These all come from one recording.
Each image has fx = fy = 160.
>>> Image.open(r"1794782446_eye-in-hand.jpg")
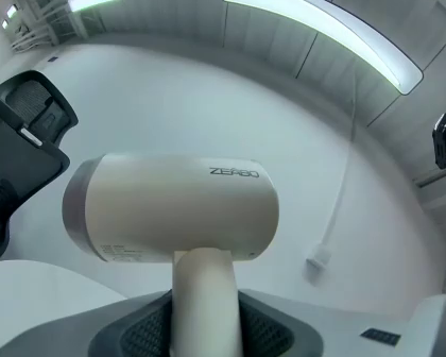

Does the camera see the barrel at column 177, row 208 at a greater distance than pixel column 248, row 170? Nope
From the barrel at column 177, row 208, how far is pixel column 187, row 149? 0.73 meters
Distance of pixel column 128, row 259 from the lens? 0.09 meters
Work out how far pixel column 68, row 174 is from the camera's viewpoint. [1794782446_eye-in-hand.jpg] 0.65 meters
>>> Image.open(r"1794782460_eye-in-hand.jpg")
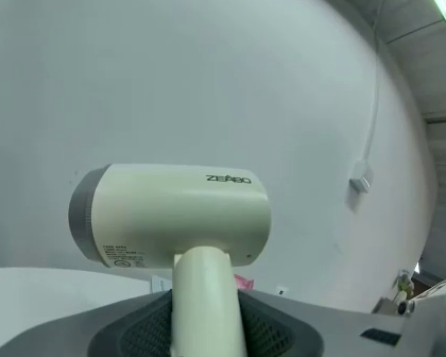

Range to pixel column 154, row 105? 0.35 meters
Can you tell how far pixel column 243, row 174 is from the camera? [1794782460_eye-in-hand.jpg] 0.11 meters
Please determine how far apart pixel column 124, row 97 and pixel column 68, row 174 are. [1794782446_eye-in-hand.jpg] 0.63 meters
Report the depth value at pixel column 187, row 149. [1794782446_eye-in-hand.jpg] 0.79 meters
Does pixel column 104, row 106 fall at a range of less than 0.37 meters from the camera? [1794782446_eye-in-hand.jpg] Nope
